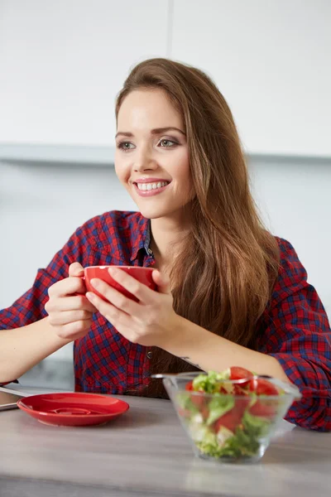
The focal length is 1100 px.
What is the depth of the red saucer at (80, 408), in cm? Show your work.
Edges: (17, 406), (128, 406)
Physical span ≈ 15.1 cm
Apparent span = 128 - 17 = 111 px
Depth = focal length * physical span / apparent span = 1100 * 15.1 / 111 = 149.6 cm
